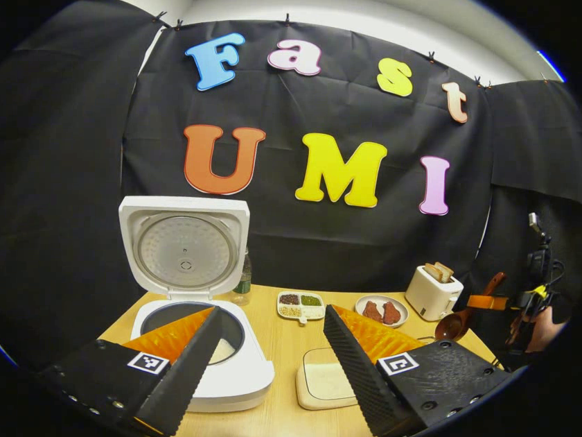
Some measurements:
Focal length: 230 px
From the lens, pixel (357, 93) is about 75.1cm away.
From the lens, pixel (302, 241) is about 90.2cm away.
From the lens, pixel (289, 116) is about 78.8cm away.
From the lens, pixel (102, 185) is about 61.7cm away.
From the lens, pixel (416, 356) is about 6.4cm away.
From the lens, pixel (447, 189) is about 80.4cm away.
